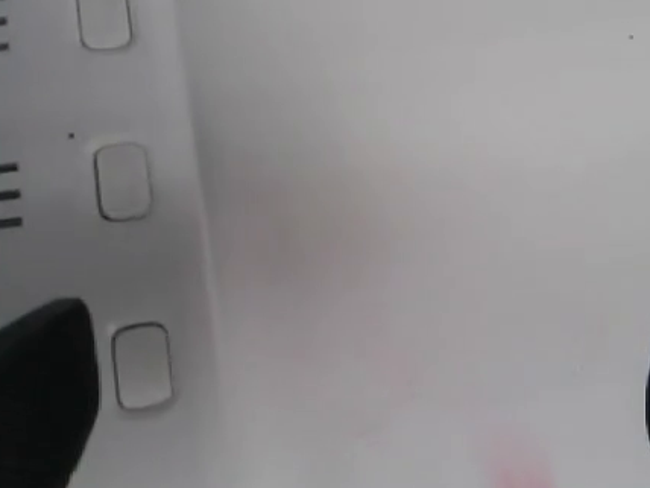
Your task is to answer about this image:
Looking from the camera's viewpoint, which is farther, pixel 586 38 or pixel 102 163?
pixel 586 38

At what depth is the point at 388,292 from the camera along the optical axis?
207mm

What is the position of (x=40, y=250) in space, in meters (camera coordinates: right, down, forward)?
(-0.063, 0.001, 0.170)

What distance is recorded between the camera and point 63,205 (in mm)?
172

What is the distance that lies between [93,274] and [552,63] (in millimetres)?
145

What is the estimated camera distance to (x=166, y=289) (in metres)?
0.17

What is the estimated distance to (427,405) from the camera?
0.20 metres

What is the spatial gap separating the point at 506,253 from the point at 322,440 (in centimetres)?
7.2

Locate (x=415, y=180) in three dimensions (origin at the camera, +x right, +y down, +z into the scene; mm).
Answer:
(26, -18, 212)

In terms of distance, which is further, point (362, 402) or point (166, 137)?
point (362, 402)

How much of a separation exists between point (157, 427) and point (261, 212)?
0.06 m

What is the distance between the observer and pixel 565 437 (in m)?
0.21

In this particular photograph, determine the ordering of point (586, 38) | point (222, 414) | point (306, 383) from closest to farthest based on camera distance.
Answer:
point (222, 414)
point (306, 383)
point (586, 38)

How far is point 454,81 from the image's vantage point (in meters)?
0.22

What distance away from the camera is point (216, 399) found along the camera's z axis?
0.17 metres

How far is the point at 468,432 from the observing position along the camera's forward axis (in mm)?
205

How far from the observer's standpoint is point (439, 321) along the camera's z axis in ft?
0.68

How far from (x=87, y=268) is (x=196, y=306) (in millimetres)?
25

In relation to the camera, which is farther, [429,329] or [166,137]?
[429,329]

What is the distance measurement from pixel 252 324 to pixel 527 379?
0.253 feet

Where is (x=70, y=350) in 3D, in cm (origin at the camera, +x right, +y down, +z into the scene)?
(-3.7, 1.5, 11.4)

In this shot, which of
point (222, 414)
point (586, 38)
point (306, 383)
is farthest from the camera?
point (586, 38)
